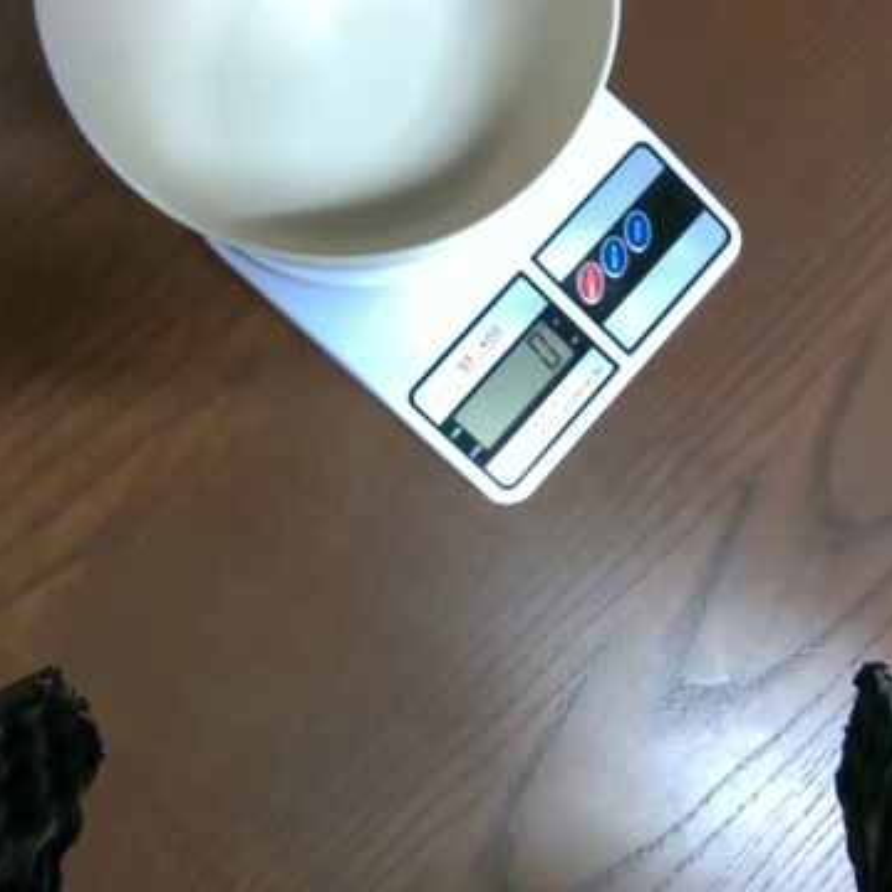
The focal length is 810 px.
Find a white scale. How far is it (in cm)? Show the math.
Location: (499, 335)
Edges: (362, 382), (615, 100)
Size in the image = sqrt((615 - 362)^2 + (382 - 100)^2) = 379 px
True size: about 15.1 cm
Distance from the camera = focal length * true size / size in the image = 810 * 15.1 / 379 = 32.3 cm
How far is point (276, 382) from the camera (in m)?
0.32
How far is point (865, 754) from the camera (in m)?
0.10
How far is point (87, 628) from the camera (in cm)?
31.3
